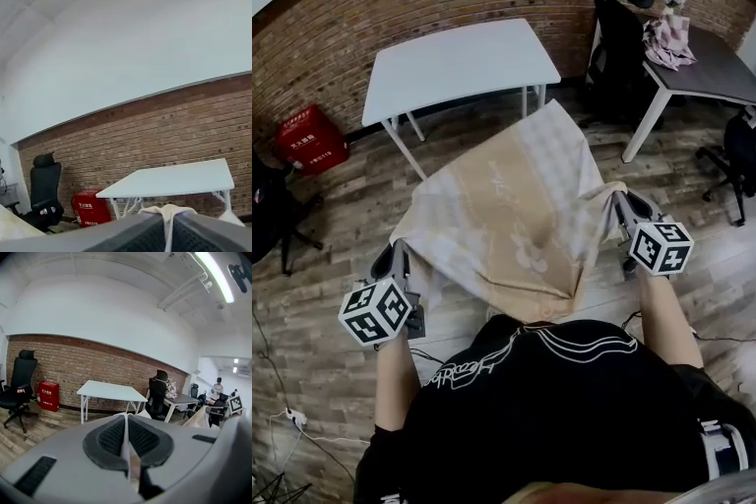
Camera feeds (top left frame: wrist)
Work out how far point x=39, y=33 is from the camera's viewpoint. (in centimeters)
244.0 cm.
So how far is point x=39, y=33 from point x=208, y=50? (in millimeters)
2732 mm.
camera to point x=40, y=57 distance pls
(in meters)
2.343 m.
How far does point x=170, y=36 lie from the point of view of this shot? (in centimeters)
132.1 cm.
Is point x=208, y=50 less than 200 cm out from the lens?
Yes.
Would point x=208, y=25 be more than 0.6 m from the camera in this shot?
Yes.
